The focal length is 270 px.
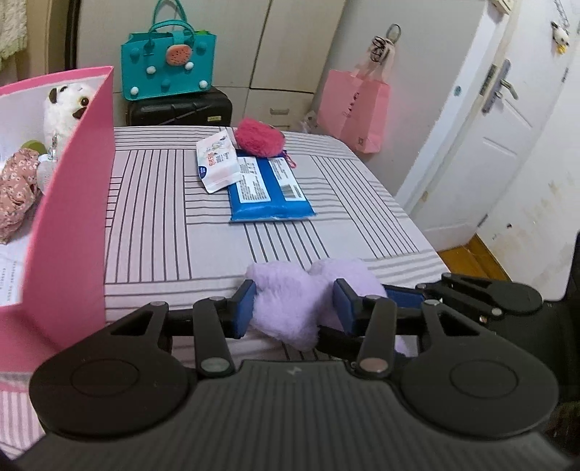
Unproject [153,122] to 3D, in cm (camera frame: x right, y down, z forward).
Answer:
(-42.4, -31.0, 71.1)

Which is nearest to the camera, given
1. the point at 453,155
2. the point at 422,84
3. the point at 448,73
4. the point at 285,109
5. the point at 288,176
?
the point at 288,176

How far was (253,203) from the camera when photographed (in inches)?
9.97

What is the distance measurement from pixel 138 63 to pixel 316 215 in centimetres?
72.1

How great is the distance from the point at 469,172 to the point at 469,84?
416 millimetres

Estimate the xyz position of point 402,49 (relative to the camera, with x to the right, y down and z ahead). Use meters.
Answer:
(0.385, -0.612, 0.748)

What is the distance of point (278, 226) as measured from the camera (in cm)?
26.4

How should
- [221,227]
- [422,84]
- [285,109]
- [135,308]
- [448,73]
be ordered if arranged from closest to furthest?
[135,308], [221,227], [448,73], [422,84], [285,109]

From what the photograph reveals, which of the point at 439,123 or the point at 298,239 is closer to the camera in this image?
the point at 298,239

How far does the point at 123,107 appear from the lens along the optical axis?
31.16 inches

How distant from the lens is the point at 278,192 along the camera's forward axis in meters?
0.27

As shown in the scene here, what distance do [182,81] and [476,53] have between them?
91.3 cm

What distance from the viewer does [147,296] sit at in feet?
0.57

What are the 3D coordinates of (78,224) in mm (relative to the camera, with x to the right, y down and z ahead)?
(-124, 1, 121)

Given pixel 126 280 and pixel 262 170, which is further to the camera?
pixel 262 170

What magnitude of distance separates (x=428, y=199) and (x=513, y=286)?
2.932ft

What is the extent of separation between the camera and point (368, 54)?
0.84 m

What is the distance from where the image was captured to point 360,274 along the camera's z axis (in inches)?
6.85

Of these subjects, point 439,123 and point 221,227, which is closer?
point 221,227

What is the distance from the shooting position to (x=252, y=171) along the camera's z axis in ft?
0.97

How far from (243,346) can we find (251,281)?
0.05 metres

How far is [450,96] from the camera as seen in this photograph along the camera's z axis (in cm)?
64.6

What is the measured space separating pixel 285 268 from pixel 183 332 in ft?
0.28
